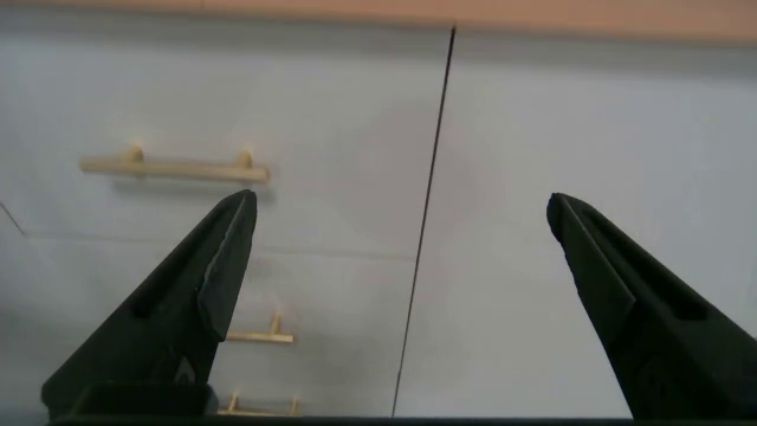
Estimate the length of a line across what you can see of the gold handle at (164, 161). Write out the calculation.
True span ≈ 14.1 cm
Opposite edges: (84, 157), (265, 167)
Apparent span = sqrt((265 - 84)^2 + (167 - 157)^2) = 181 px
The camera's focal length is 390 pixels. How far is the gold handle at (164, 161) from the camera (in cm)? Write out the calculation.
Distance from the camera = focal length * true span / apparent span = 390 * 14.1 / 181 = 30.4 cm
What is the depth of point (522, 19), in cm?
22.5
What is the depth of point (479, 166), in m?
0.302
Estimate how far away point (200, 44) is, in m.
0.241
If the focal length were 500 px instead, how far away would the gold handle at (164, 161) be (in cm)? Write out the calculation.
Distance from the camera = focal length * true span / apparent span = 500 * 14.1 / 181 = 39.0 cm
